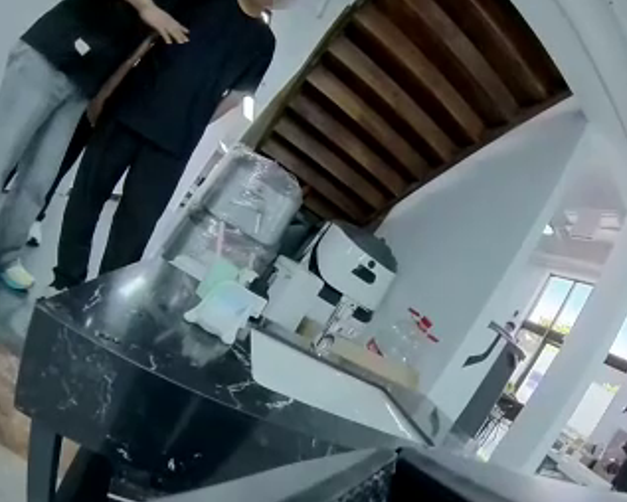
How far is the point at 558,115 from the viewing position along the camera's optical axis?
1473 millimetres

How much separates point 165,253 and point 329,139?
57.23 inches

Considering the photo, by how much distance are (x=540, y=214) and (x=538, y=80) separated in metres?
0.902

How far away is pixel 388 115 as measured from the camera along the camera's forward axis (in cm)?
208.7

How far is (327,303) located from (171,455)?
56.41 inches

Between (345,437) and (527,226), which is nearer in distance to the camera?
(345,437)

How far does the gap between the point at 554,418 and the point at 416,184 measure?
197.8cm

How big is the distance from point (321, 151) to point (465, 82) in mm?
1248

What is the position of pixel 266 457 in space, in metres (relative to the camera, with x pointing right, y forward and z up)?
(-0.079, 0.355, -0.274)

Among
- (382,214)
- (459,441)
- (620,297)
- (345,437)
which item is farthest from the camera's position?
(382,214)

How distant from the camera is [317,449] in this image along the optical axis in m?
0.367

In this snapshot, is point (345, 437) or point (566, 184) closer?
point (345, 437)

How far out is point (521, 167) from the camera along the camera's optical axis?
5.006 ft

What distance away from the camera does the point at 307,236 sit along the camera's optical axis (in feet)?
7.987

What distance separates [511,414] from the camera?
90.05 inches

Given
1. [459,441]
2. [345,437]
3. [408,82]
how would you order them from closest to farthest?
[345,437] < [459,441] < [408,82]

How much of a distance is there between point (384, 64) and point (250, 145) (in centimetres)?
125.5

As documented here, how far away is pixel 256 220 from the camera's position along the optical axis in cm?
170.2

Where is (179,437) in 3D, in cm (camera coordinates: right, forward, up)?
(-17.8, 32.6, -21.9)

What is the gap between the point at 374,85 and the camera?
6.187 ft

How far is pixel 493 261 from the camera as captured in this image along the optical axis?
1316 mm

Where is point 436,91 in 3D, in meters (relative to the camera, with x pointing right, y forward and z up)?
(0.721, 1.743, 1.052)

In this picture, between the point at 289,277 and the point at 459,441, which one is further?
the point at 289,277
